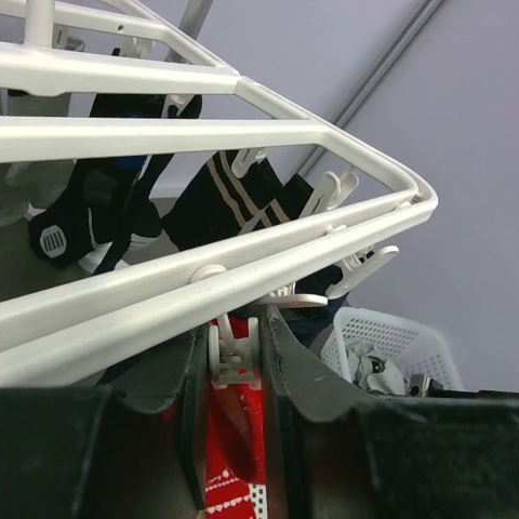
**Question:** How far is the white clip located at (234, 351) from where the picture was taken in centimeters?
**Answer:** 13.4

